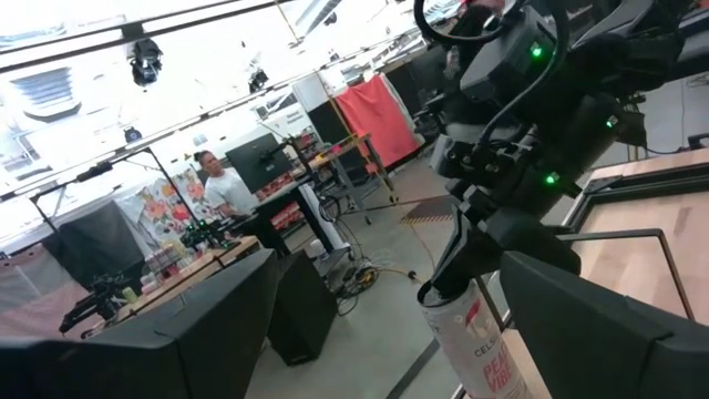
the white can @ (471, 334) distance from viewpoint:
0.33 metres
the surface at (100, 47) observed depth:
2.40 metres
more distant of the surface at (522, 91) / the surface at (218, 220):
The surface at (218, 220)
the surface at (276, 359) depth (from camera):
2.63 metres
farther one between the surface at (69, 268) and the surface at (278, 98):
The surface at (278, 98)
the surface at (139, 323) depth (from camera):
0.06 metres
the white can @ (471, 334) to the surface at (218, 220) dist:
3.15 metres
Euclidean the surface at (278, 98)–the surface at (522, 91):
5.15 metres
